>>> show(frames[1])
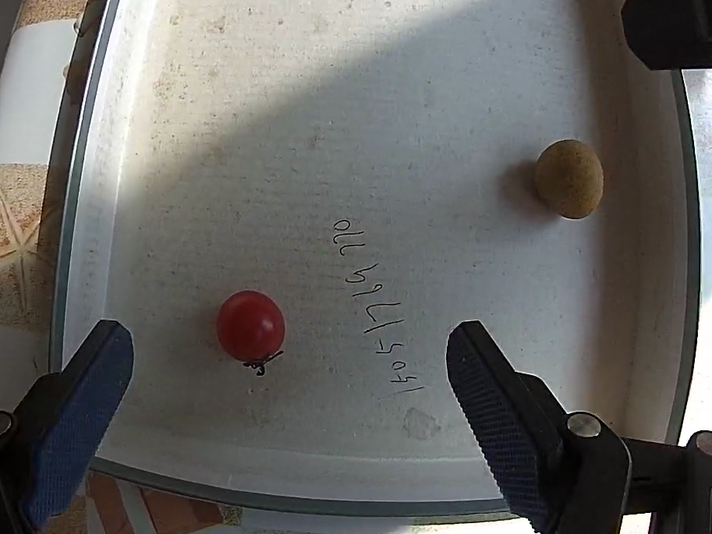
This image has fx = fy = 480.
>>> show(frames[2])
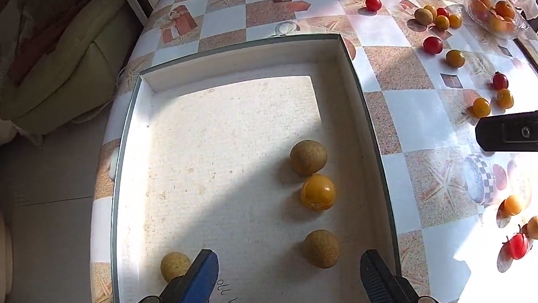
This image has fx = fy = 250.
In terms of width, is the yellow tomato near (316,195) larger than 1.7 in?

no

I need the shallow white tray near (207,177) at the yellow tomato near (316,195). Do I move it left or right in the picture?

right

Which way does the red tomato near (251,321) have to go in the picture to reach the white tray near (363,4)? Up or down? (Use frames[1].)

up

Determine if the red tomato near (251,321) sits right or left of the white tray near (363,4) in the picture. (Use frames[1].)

left

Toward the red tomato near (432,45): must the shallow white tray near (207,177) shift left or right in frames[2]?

right

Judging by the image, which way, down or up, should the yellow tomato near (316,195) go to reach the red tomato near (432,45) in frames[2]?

up

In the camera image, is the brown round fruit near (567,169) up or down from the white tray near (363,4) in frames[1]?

down

